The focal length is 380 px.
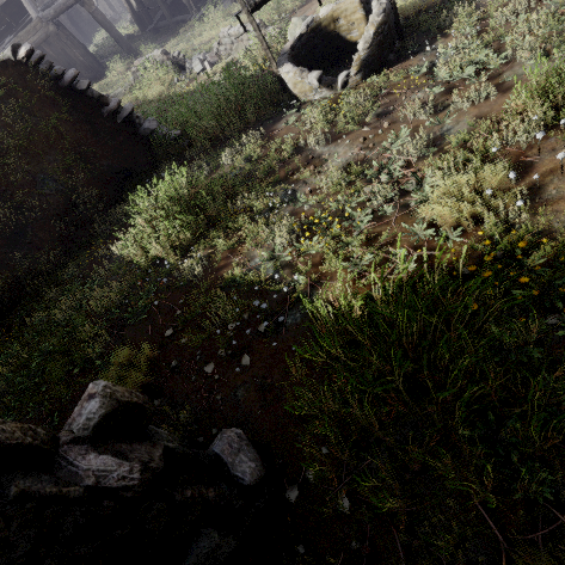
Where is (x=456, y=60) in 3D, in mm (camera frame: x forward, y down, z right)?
(5855, -3018, 2355)

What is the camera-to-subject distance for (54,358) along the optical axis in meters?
4.35

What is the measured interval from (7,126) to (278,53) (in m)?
6.69

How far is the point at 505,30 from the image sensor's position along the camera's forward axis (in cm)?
576

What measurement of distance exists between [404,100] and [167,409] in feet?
17.7

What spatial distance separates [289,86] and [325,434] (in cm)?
639

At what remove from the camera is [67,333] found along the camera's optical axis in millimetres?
4759

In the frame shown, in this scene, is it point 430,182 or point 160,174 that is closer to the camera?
point 430,182

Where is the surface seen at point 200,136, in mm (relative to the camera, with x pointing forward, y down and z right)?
(7136, -2634, -1542)

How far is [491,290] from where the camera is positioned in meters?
3.02

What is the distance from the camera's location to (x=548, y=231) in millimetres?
3268

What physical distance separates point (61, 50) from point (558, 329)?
80.8ft

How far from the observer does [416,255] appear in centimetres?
366

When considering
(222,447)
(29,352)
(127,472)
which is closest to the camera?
(127,472)

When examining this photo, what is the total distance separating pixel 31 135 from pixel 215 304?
496cm

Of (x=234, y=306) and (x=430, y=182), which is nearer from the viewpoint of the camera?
(x=234, y=306)

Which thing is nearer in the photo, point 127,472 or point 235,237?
point 127,472

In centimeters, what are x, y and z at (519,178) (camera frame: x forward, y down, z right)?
(383, -92, 212)

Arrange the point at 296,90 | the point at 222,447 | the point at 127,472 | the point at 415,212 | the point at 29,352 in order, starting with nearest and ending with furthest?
1. the point at 127,472
2. the point at 222,447
3. the point at 415,212
4. the point at 29,352
5. the point at 296,90

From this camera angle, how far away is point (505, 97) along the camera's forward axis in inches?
193

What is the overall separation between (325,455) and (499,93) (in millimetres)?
4692

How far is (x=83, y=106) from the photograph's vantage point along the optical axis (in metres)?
6.88

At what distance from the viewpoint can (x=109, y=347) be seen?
4382 millimetres
